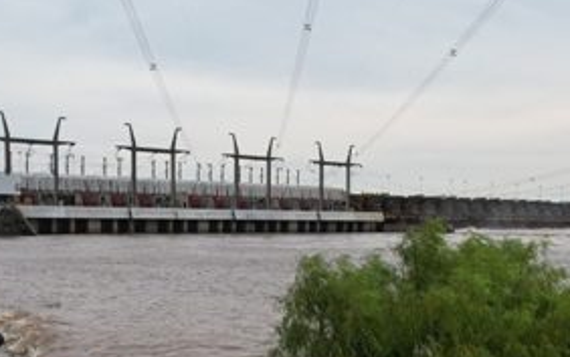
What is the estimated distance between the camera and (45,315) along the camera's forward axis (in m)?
27.7

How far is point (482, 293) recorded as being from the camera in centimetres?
1348

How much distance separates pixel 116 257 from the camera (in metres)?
70.4

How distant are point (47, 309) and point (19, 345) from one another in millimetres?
8361

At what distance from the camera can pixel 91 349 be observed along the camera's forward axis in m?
20.9

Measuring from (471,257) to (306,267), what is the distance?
8.88 ft

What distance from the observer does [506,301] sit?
13.8 meters

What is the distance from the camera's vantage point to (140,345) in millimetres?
21539

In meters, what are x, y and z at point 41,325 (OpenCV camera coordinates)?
(-6.89, 4.17, 25.21)

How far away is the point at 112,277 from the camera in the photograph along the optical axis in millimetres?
46762

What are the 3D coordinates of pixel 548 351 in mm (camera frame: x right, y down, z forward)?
(3853, 2546, 13167)

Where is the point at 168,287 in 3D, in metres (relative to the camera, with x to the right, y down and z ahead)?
(-5.26, 4.94, 40.57)

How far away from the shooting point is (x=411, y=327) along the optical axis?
535 inches

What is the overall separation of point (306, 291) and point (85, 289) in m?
25.2

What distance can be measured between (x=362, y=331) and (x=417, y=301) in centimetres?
100

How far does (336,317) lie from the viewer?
567 inches
